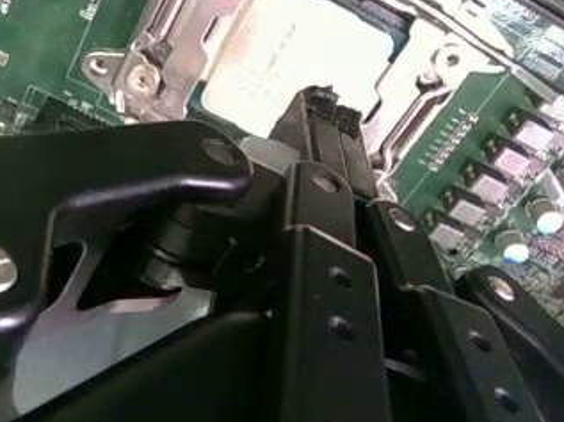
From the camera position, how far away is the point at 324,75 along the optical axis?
7.34 inches

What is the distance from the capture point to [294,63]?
184 mm

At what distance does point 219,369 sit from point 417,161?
0.466ft

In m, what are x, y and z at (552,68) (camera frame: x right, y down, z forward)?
(0.074, -0.039, 0.193)

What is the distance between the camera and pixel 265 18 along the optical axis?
177 millimetres

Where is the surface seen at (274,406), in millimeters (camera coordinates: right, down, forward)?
(-1, 20, 72)

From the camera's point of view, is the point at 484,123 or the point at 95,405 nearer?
the point at 95,405

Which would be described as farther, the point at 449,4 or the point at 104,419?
the point at 449,4

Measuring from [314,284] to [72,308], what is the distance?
0.04 metres

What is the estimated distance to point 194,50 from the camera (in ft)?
0.60

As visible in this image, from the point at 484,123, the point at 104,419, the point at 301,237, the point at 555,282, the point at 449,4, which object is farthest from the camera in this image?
the point at 555,282

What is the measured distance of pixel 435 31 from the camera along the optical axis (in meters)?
0.18

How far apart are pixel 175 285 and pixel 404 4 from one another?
0.342 ft

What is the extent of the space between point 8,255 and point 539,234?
0.19 metres

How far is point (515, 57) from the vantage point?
0.19 m

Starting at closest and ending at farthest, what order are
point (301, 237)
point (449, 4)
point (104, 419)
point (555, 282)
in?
point (104, 419), point (301, 237), point (449, 4), point (555, 282)

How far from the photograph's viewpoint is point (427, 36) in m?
0.18

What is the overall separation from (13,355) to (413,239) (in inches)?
2.91

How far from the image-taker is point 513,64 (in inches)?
7.58

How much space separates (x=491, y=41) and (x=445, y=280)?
0.314 ft

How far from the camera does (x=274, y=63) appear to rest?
184mm

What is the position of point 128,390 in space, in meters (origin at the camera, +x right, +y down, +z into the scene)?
(-0.016, 0.018, 0.073)

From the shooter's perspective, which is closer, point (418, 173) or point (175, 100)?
point (175, 100)
